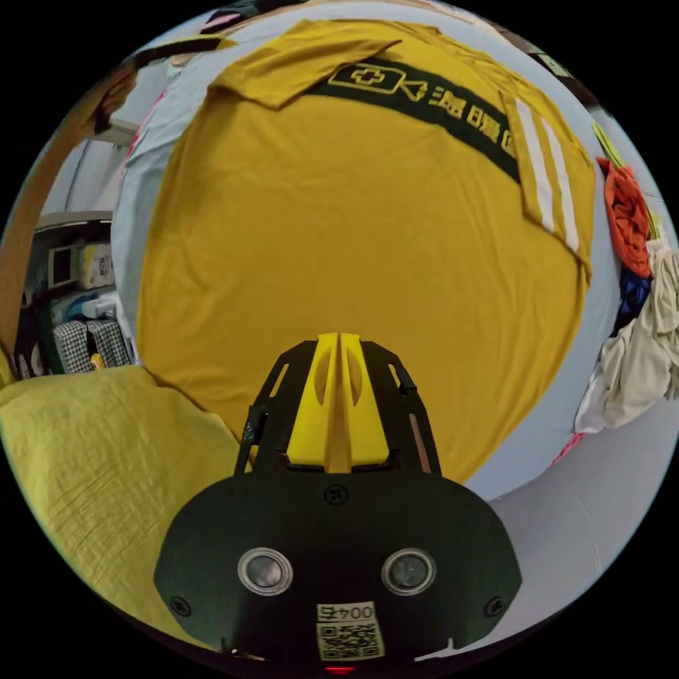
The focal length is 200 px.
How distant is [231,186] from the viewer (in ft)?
0.718

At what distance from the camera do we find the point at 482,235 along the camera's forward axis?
24.6 centimetres

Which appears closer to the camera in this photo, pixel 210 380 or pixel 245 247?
pixel 245 247

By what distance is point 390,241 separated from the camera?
0.842ft

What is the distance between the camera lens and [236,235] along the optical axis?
9.76 inches

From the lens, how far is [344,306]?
0.952 ft

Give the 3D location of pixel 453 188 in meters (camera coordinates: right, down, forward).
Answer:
(0.179, -0.247, 0.224)

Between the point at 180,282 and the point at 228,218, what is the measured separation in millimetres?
142

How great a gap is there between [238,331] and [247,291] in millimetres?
68

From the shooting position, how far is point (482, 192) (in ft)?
0.738

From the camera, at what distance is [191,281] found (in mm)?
269

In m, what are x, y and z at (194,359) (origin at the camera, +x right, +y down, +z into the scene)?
(-0.279, 0.029, 0.315)

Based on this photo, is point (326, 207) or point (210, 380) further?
point (210, 380)

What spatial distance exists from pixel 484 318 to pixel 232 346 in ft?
1.447

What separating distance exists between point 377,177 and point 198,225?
289 mm

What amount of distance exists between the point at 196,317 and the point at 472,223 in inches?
19.34

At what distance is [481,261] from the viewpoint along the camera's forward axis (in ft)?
0.858

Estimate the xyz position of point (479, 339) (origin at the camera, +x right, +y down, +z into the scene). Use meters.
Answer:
(0.245, -0.008, 0.295)

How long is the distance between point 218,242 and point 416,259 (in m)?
0.306

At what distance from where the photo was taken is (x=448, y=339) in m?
0.305
